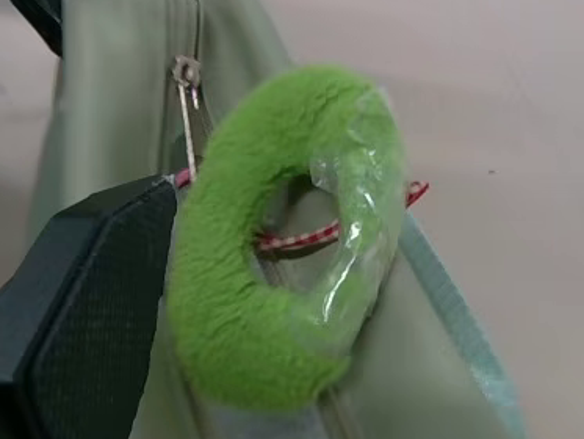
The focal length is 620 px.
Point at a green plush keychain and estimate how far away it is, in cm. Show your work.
Location: (260, 345)
Edge pixels: (219, 401), (351, 72)
Size in pixels = √((351 − 219)² + (401 − 72)²) = 354 px
True size ≈ 7.9 cm
Distance from the camera = focal length × true size ÷ size in pixels = 620 × 7.9 ÷ 354 = 13.8 cm
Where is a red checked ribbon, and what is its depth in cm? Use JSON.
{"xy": [323, 235], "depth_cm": 14.5}
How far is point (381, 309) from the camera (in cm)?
13.8
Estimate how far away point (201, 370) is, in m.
0.131
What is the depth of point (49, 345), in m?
0.059
